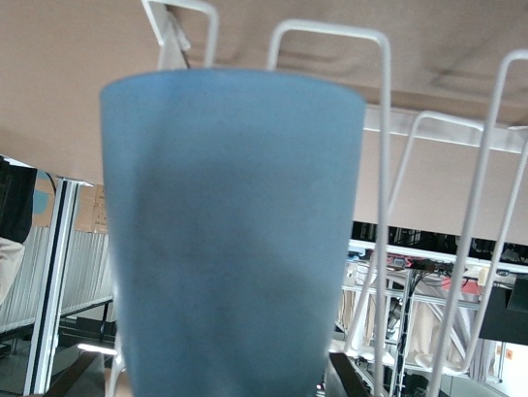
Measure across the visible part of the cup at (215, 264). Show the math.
Actual span ≈ 6.8 cm
Edges: (112, 264), (344, 264)
Apparent span = 344 − 112 = 232 px
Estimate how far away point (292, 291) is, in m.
0.102
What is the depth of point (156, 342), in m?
0.106
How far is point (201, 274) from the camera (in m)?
0.097
